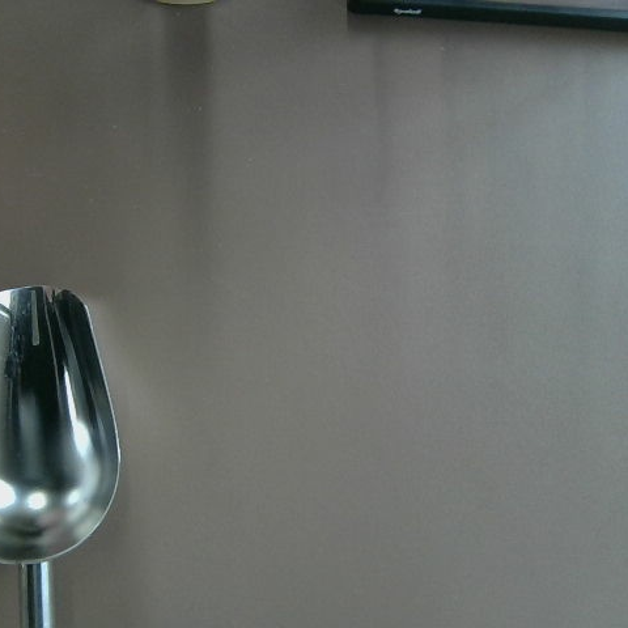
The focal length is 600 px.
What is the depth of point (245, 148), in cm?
36.9
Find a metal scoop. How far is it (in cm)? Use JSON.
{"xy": [29, 454], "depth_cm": 34.1}
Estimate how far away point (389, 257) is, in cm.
37.6
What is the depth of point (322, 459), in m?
0.38
